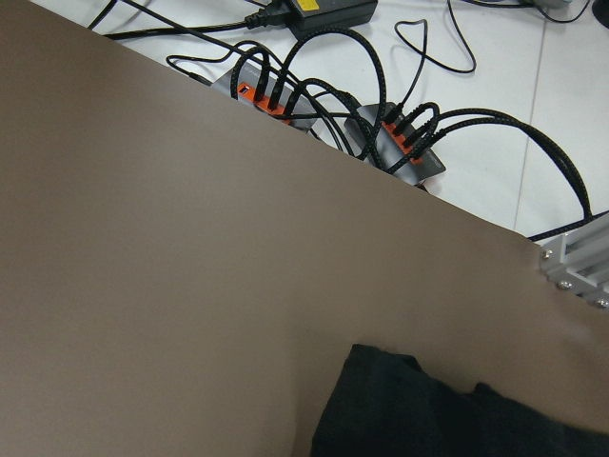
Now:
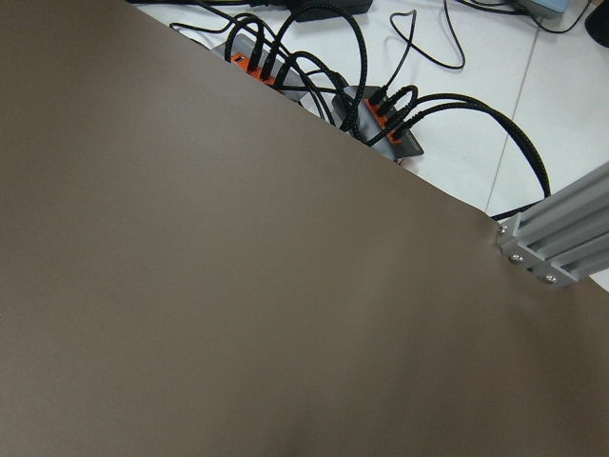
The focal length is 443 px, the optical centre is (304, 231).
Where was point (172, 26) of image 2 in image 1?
[169, 60]
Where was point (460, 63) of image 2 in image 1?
[470, 66]
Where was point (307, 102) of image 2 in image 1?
[319, 128]
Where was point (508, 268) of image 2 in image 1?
[556, 294]
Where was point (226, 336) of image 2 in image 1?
[268, 413]
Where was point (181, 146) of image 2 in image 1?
[196, 200]
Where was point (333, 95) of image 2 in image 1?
[346, 118]
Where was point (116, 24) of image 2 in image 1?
[112, 71]
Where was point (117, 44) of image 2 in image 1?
[116, 93]
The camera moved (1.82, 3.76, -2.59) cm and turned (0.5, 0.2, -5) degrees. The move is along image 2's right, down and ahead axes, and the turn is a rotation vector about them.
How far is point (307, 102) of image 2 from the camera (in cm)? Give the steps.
Same point in image 1: (319, 128)
Lens distortion: small
Without the rotation = (319, 128) rotated by (-0.5, -0.2, 5) degrees = (326, 134)
Shift in y = 134 - 102 = 32 px
Pixels from centre = 134 - 231 = -97 px
Depth = (focal length · move down - pixels from centre · move ahead) / shift = (443 · 3.76 - (-97) · (-2.59)) / 32 = (1665.68 - 251.23) / 32 = 1414.45 / 32 = 44.2 cm
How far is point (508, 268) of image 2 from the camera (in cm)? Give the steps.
Same point in image 1: (556, 294)
Lens distortion: small
Without the rotation = (556, 294) rotated by (-0.5, -0.2, 5) degrees = (548, 319)
Shift in y = 319 - 268 = 51 px
Pixels from centre = 319 - 231 = 88 px
Depth = (focal length · move down - pixels from centre · move ahead) / shift = (443 · 3.76 - 88 · (-2.59)) / 51 = (1665.68 - (-227.92)) / 51 = 1893.6 / 51 = 37.1 cm
